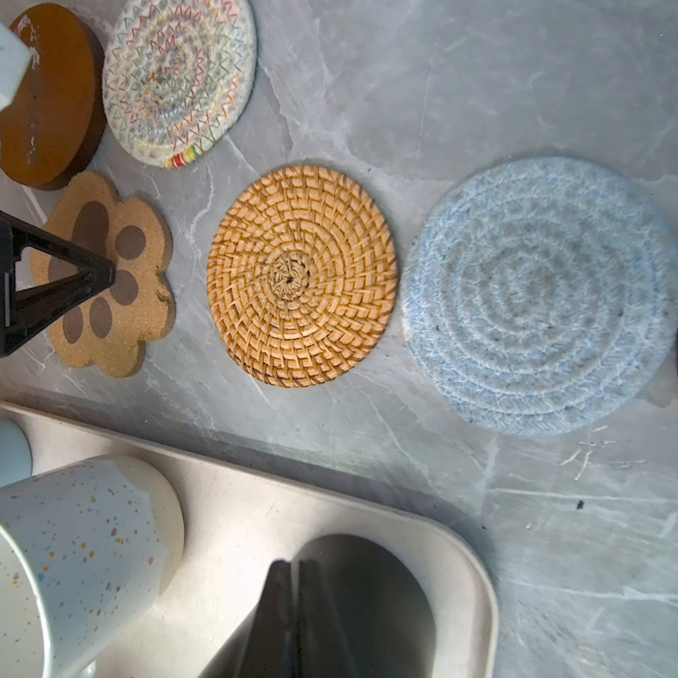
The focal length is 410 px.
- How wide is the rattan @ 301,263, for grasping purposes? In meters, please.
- Roughly 0.10 m.
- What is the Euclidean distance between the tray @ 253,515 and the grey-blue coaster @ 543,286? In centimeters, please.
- Roughly 18 cm.
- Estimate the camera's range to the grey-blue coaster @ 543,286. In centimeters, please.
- Roughly 17 cm.
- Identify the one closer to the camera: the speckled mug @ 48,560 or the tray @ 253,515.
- The speckled mug.
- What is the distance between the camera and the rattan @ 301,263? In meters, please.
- Roughly 0.21 m.
